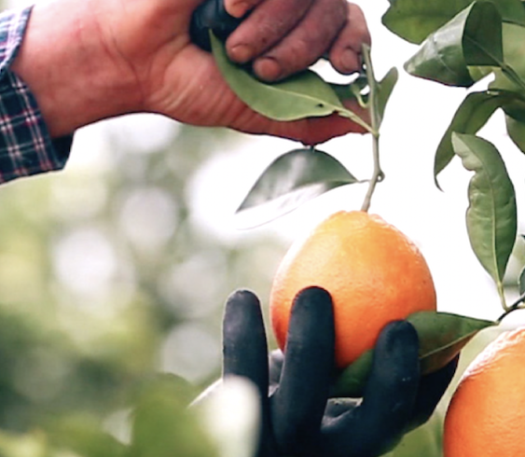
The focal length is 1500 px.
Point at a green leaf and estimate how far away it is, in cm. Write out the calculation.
Pixel: (281, 92)
Endpoints: (215, 61), (368, 126)
Apparent span = sqrt((368 - 215)^2 + (126 - 61)^2) = 166 px
Real span ≈ 8.4 cm
Depth = focal length * real span / apparent span = 1500 * 8.4 / 166 = 75.9 cm
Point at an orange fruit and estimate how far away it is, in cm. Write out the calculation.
Pixel: (353, 278)
Endpoints: (271, 289), (428, 270)
Apparent span = sqrt((428 - 271)^2 + (289 - 270)^2) = 158 px
Real span ≈ 6.9 cm
Depth = focal length * real span / apparent span = 1500 * 6.9 / 158 = 65.5 cm
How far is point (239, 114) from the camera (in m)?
0.856
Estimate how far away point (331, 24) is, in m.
0.791
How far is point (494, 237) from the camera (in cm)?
67.0
